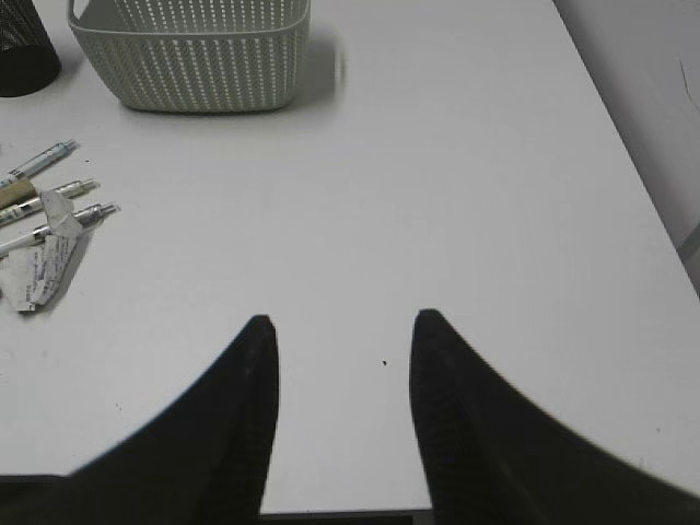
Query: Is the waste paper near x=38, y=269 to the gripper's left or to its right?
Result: left
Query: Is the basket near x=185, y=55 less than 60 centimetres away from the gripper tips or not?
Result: yes
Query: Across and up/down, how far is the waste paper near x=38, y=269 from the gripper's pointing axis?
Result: left: 22.2 centimetres, down: 10.9 centimetres
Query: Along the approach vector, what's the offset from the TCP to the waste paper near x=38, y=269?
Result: 25.9 centimetres
